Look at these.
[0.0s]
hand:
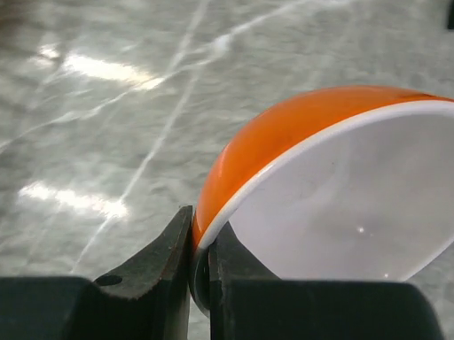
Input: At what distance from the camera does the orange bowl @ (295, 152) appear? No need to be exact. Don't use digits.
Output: four inches
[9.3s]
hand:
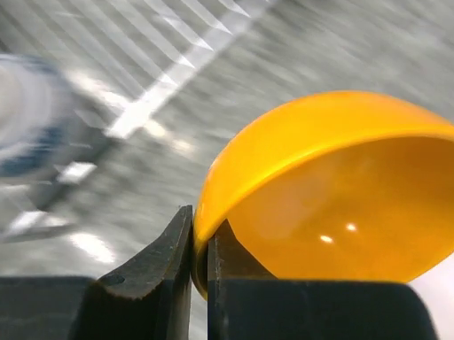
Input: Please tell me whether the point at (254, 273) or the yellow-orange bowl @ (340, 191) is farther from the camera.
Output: the yellow-orange bowl @ (340, 191)
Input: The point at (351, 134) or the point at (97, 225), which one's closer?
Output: the point at (351, 134)
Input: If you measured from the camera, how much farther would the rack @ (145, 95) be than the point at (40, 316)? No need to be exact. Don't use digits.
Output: thirteen inches
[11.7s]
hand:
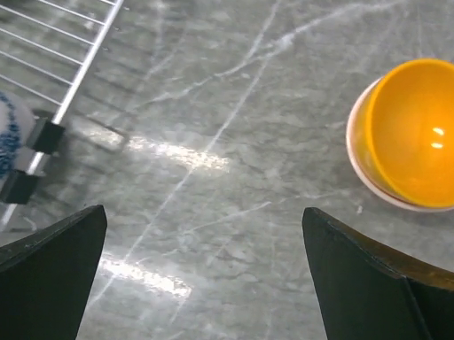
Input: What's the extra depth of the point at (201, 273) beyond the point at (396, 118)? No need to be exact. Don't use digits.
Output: two inches
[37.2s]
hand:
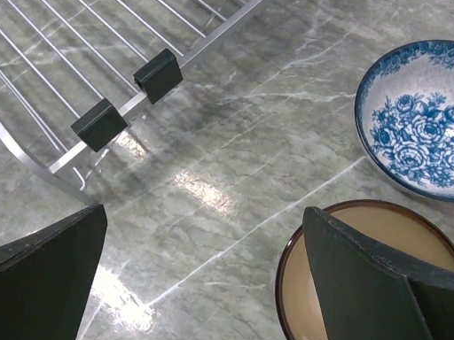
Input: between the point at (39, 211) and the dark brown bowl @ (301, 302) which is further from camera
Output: the point at (39, 211)
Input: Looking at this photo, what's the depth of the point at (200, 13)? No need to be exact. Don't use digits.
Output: fourteen inches
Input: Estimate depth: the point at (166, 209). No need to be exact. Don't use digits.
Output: eleven inches
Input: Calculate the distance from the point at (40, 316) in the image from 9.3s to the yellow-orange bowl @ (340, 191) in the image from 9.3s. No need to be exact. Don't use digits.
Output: six inches
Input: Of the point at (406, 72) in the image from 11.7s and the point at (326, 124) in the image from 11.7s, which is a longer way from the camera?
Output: the point at (326, 124) in the image from 11.7s
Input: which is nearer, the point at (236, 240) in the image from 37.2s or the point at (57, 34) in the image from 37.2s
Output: the point at (236, 240) in the image from 37.2s
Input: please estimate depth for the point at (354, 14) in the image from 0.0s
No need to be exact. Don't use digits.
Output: eleven inches
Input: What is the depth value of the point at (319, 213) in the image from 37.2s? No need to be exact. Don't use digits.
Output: five inches
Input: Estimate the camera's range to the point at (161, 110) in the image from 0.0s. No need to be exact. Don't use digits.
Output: eleven inches
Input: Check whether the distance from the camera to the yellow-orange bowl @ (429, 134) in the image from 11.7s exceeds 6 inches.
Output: yes
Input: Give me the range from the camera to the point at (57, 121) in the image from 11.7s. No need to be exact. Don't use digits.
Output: thirteen inches
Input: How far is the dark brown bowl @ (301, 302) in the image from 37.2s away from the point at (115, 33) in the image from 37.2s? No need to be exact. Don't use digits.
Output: twelve inches
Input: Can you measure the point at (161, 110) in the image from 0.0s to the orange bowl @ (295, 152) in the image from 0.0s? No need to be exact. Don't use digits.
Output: eight inches
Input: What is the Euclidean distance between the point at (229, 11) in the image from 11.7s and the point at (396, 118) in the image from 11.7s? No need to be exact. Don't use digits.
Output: eight inches
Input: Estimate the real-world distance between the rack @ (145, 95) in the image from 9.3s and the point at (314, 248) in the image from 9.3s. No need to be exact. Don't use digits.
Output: ten inches
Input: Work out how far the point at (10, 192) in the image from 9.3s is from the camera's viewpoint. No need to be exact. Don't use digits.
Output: fourteen inches
